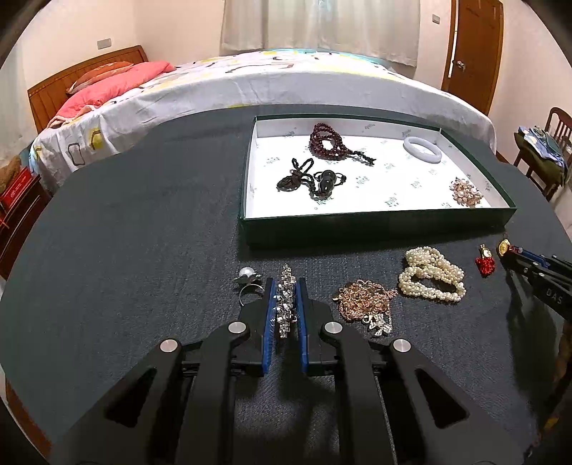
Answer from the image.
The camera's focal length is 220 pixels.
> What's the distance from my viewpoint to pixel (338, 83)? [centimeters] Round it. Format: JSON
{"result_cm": 45}
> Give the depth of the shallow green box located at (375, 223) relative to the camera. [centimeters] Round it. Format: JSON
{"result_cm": 16}
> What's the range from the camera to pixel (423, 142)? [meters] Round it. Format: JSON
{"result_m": 0.30}
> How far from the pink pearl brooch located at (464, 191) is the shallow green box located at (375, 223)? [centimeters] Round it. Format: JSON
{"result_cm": 17}
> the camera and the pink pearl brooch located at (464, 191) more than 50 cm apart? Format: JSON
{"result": false}
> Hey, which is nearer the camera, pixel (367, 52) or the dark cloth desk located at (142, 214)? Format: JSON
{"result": "dark cloth desk located at (142, 214)"}
